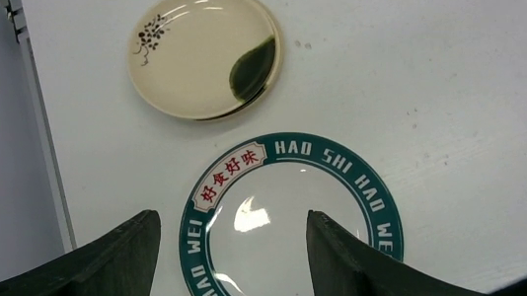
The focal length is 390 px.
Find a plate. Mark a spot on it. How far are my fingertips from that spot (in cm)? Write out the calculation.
Where the fingertips would meet: pixel (231, 220), depth ≈ 14.9 cm
Plate: pixel (205, 51), depth ≈ 40.0 cm
Ahead = object depth - fingertip depth = 40.0 - 14.9 = 25.1 cm
Right of the fingertips ≈ -3.6 cm
Down from the fingertips ≈ -14.7 cm
Straight-line distance = √(ahead² + right² + down²) = √(25.1² + (-3.6)² + (-14.7)²) = 29.3 cm
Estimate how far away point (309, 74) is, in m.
0.396
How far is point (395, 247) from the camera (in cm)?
33.2
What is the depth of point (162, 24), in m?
0.404
